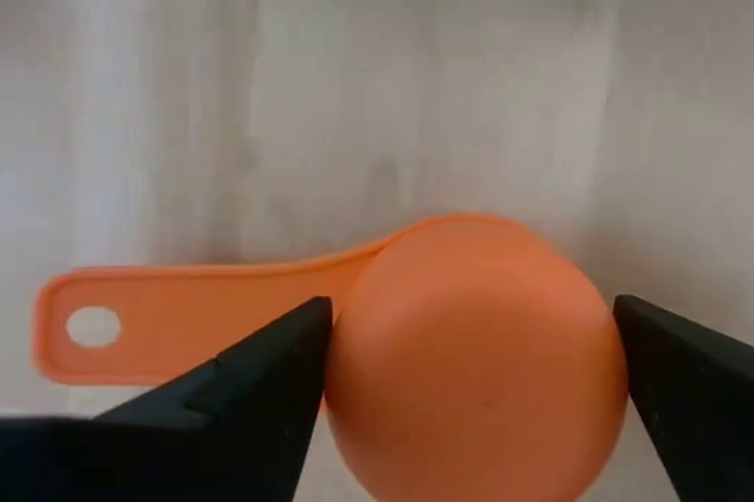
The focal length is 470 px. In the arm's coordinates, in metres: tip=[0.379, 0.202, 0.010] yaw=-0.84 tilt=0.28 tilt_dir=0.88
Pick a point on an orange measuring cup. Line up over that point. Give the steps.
Orange measuring cup: pixel (471, 373)
Going straight down, the gripper lands at: (478, 322)
Error right in the picture ≈ -0.003 m
Error up in the picture ≈ -0.004 m
Picture right, in the arm's axes = (cos(yaw), sin(yaw)) = (cos(-0.84), sin(-0.84)) = (0.667, -0.745)
Picture up, in the arm's axes = (-sin(yaw), cos(yaw)) = (0.745, 0.667)
Move = error right × picture right + error up × picture up = -0.003 × (0.667, -0.745) + (-0.004) × (0.745, 0.667) = (-0.005, 0.000) m
New position = tip + move = (0.379, 0.202) + (-0.005, 0.000) = (0.374, 0.202) m
Length of the move = √((-0.005)² + 0.000²) = 0.005 m
Lined up to begin with (within 0.02 m)? 0.005 < 0.02, so yes
